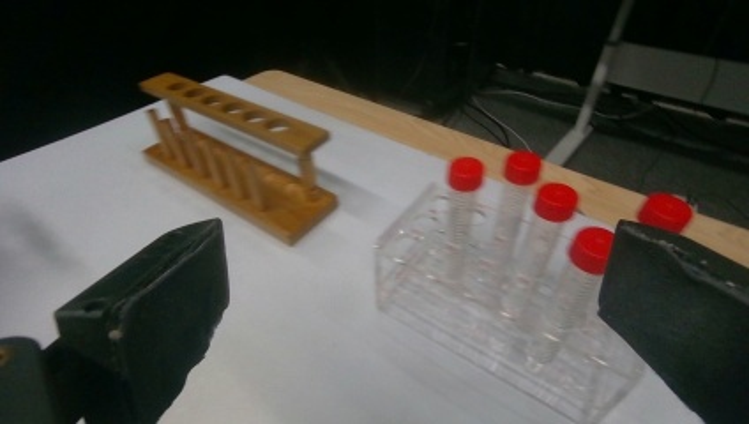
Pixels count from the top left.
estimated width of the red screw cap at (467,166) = 1.8 cm
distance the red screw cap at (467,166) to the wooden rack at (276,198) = 21.6 cm
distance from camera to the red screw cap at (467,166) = 21.3 cm
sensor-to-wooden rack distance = 37.2 cm
